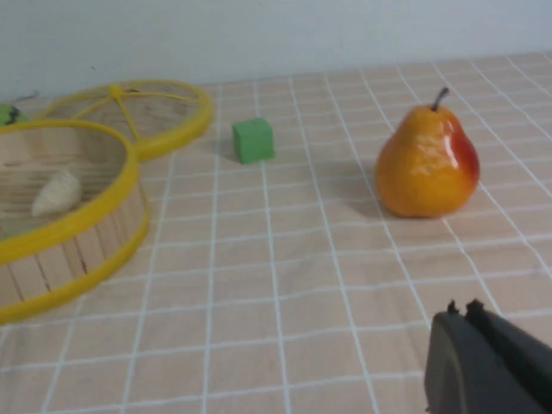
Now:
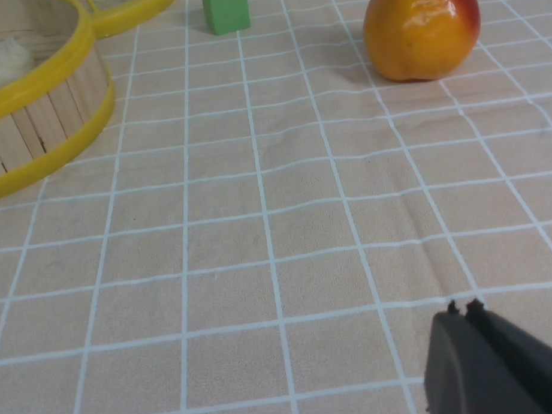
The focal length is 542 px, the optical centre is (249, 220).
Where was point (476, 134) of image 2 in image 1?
[475, 271]
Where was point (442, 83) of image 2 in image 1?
[445, 221]
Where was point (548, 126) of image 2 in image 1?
[541, 267]
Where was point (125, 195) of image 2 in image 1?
[153, 315]
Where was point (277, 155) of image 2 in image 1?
[293, 282]
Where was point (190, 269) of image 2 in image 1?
[209, 392]
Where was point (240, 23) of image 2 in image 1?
[264, 154]
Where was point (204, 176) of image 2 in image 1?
[226, 300]
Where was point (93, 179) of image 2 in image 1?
[126, 298]
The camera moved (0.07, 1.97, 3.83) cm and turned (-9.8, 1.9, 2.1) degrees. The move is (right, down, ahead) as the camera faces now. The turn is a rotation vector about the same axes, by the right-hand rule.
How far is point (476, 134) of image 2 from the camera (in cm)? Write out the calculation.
Same point in image 1: (475, 271)
Lens distortion: small
With the camera's turn undone = (475, 271) rotated by (9.8, -1.9, -2.1) degrees = (454, 170)
Shift in y = 170 - 134 = 36 px
Pixels from centre = 170 - 220 = -50 px
Depth = (focal length * move down - pixels from centre * move ahead) / shift = (542 * 1.97 - (-50) * 3.83) / 36 = (1067.74 - (-191.5)) / 36 = 1259.24 / 36 = 35.0 cm
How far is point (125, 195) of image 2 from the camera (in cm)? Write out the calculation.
Same point in image 1: (153, 315)
Lens distortion: small
With the camera's turn undone = (153, 315) rotated by (9.8, -1.9, -2.1) degrees = (138, 225)
Shift in y = 225 - 195 = 30 px
Pixels from centre = 225 - 220 = 5 px
Depth = (focal length * move down - pixels from centre * move ahead) / shift = (542 * 1.97 - 5 * 3.83) / 30 = (1067.74 - 19.15) / 30 = 1048.59 / 30 = 35.0 cm
